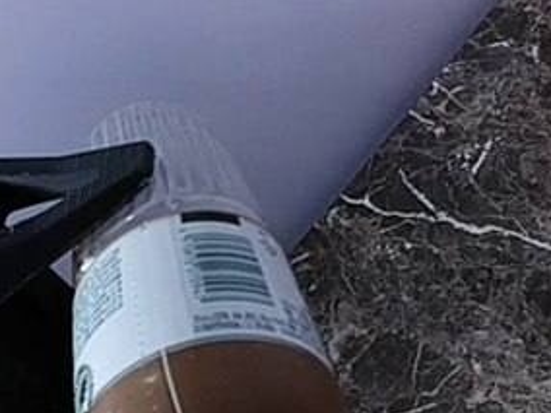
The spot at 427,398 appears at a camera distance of 48 cm.
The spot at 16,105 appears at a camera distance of 57 cm.
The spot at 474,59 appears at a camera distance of 69 cm.
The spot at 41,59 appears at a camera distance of 56 cm.
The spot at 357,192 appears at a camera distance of 68 cm.
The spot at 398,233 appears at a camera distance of 61 cm.
